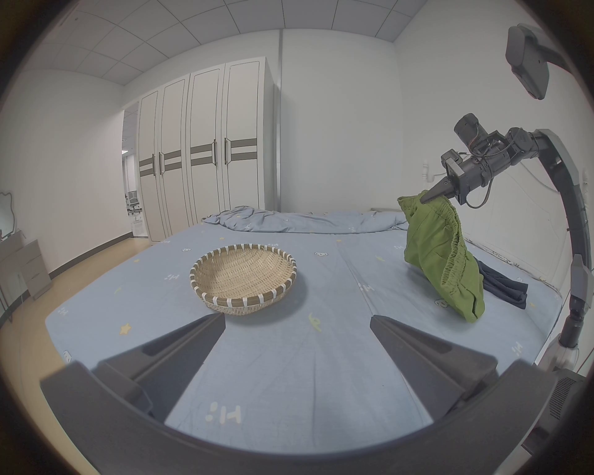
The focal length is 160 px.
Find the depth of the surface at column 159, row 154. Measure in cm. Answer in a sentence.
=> The range from the camera to the surface at column 159, row 154 is 123.2 cm.
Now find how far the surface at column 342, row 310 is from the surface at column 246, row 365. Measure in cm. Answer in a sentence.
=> The distance from the surface at column 246, row 365 to the surface at column 342, row 310 is 23.6 cm.
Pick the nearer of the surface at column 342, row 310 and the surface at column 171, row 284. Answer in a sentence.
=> Between the surface at column 342, row 310 and the surface at column 171, row 284, the one closer to the camera is the surface at column 342, row 310.
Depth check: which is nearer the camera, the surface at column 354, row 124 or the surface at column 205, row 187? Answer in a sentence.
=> Between the surface at column 354, row 124 and the surface at column 205, row 187, the one more in the foreground is the surface at column 205, row 187.
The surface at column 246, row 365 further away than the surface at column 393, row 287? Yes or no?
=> no
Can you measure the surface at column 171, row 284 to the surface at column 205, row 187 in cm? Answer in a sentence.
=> A straight line from the surface at column 171, row 284 to the surface at column 205, row 187 would be 124.2 cm long.
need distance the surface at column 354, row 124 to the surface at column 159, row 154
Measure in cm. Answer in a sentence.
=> Between the surface at column 354, row 124 and the surface at column 159, row 154, the distance is 219.9 cm.
